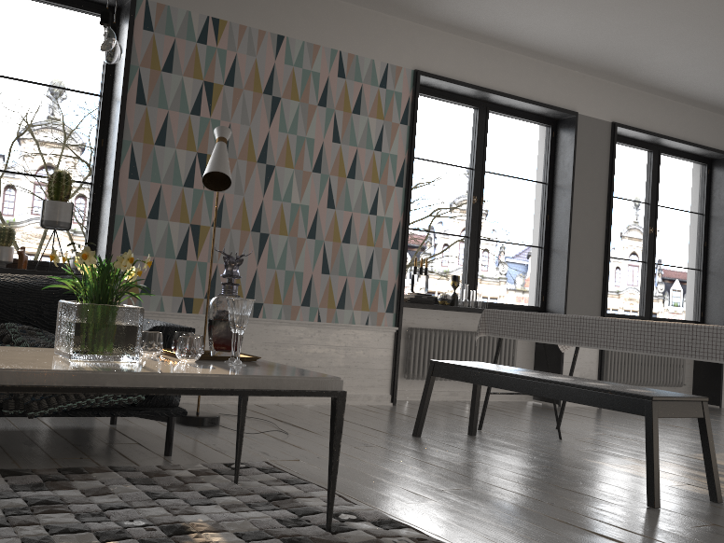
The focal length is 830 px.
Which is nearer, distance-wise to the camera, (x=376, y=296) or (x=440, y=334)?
(x=376, y=296)

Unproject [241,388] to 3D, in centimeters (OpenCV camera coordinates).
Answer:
(-36, 35, 247)

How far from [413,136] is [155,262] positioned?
2.31 metres

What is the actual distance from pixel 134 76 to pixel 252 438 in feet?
8.18

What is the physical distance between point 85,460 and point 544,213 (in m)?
5.18

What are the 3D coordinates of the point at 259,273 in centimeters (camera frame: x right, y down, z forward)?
(-72, 2, 577)

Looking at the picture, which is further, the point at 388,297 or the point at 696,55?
the point at 696,55

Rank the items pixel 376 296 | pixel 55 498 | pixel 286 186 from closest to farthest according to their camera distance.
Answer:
pixel 55 498, pixel 286 186, pixel 376 296

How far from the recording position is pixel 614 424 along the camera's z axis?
6428mm

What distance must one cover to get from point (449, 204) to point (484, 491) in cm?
4345

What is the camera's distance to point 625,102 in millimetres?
7878

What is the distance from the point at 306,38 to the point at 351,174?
1.04 meters

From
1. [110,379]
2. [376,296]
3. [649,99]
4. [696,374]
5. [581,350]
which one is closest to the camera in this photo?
[110,379]

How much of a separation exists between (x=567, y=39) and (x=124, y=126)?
11.9 feet

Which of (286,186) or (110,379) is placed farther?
(286,186)

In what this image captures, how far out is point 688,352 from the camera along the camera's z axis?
4163mm

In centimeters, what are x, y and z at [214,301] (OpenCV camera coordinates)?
(-54, 11, 302)

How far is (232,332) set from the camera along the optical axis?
114 inches

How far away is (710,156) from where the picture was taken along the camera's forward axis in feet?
28.9

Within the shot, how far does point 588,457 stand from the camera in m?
4.73

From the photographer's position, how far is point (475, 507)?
3272mm

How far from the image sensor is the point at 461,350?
23.2ft

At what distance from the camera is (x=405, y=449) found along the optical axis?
4446 millimetres
